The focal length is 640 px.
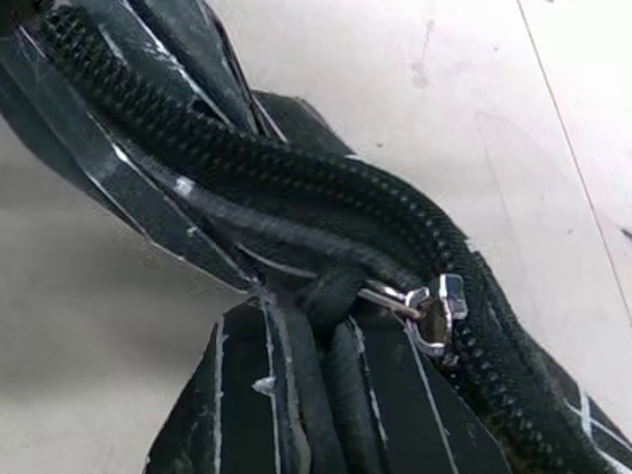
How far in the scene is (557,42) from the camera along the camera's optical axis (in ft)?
0.875

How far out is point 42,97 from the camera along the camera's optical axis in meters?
0.094

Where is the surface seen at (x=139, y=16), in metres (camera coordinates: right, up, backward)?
(-0.028, 0.035, -0.098)

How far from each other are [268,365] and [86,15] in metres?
0.062

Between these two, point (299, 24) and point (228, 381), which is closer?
point (228, 381)

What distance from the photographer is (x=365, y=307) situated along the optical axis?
3.48 inches

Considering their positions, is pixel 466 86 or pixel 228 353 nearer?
pixel 228 353

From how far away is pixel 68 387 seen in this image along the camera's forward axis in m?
0.134

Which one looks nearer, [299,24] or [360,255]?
[360,255]

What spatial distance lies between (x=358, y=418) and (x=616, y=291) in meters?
0.182

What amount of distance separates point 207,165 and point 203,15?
0.027 meters

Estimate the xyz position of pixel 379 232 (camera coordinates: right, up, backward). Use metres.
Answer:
(0.008, 0.000, -0.088)

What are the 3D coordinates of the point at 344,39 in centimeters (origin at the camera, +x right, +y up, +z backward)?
(0.9, 6.5, -21.3)

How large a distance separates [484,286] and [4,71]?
0.078 metres

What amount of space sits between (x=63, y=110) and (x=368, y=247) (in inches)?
2.00

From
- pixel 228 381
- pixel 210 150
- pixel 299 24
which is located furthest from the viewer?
pixel 299 24

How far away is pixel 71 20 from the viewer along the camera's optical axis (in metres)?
0.093

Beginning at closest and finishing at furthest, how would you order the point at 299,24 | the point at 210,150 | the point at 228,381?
the point at 228,381 < the point at 210,150 < the point at 299,24

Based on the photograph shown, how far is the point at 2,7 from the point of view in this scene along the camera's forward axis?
0.093 metres

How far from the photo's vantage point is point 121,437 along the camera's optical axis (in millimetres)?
135

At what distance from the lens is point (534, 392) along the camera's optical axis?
8.1cm

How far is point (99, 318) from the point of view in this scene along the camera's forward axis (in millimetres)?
143
